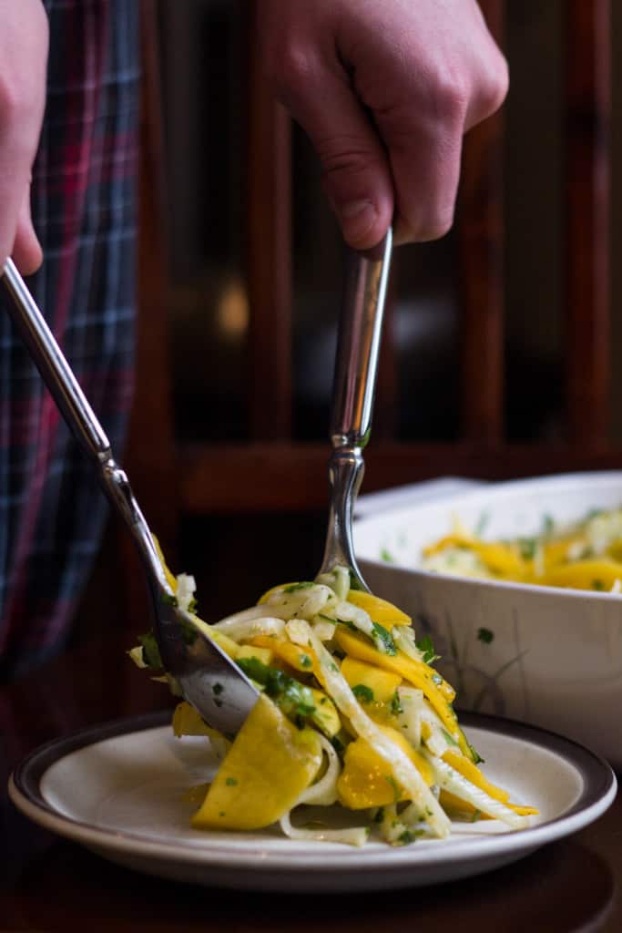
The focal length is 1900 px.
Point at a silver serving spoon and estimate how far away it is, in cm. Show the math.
Position in the image: (354, 398)
Endpoints: (351, 586), (388, 230)
Size in pixels = sqrt((388 - 351)**2 + (586 - 230)**2) = 358 px
Actual size ~ 14.0 cm
Depth = focal length * actual size / size in pixels = 1900 * 14.0 / 358 = 74.3 cm
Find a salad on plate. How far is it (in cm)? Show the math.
Position in the image: (334, 723)
Endpoints: (168, 580), (524, 826)
Size in pixels = sqrt((524 - 168)**2 + (826 - 580)**2) = 433 px
Actual size ~ 14.2 cm
Depth = focal length * actual size / size in pixels = 1900 * 14.2 / 433 = 62.3 cm
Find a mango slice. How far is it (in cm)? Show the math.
Position in the image: (260, 773)
Endpoints: (217, 828), (296, 728)
Size in pixels = sqrt((296 - 217)**2 + (828 - 728)**2) = 127 px
Actual size ~ 4.1 cm
Depth = focal length * actual size / size in pixels = 1900 * 4.1 / 127 = 61.3 cm
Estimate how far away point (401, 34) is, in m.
0.76
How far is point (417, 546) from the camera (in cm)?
95.4
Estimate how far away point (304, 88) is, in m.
0.77
